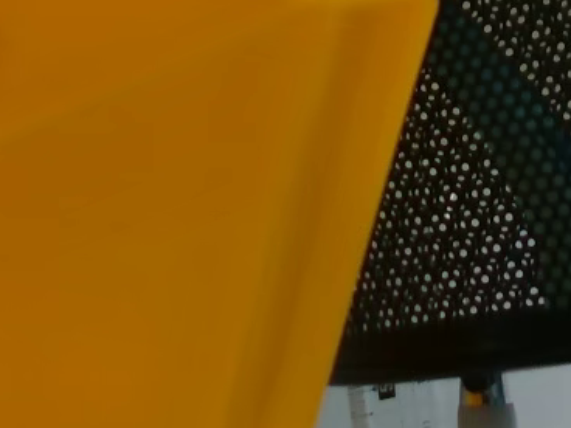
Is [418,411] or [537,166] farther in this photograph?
[418,411]

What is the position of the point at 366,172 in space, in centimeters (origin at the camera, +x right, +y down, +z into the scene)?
(0.9, -0.4, 10.2)

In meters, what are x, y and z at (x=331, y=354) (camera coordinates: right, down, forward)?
(0.005, 0.016, 0.109)

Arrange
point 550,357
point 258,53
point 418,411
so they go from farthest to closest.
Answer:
1. point 418,411
2. point 550,357
3. point 258,53

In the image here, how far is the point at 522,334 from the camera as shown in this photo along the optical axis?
14.1cm

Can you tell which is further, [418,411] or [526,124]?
[418,411]

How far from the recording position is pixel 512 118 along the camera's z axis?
14.9 cm

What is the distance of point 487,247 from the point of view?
146mm

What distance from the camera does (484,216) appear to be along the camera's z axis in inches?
5.79

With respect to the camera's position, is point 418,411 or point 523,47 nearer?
point 523,47

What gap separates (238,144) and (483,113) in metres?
0.06

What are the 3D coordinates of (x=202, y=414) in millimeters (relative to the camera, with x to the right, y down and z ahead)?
(-10, 24, 113)

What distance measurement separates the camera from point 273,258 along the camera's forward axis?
0.351ft

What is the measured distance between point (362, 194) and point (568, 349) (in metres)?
0.05

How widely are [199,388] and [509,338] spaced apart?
5.3 centimetres

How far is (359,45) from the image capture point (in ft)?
0.31

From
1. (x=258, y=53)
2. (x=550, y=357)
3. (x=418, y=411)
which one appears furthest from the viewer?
(x=418, y=411)

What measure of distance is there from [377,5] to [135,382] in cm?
5.4

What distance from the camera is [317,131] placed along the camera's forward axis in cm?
10.1

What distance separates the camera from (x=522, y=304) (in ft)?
0.47

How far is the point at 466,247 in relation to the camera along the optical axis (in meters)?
0.15
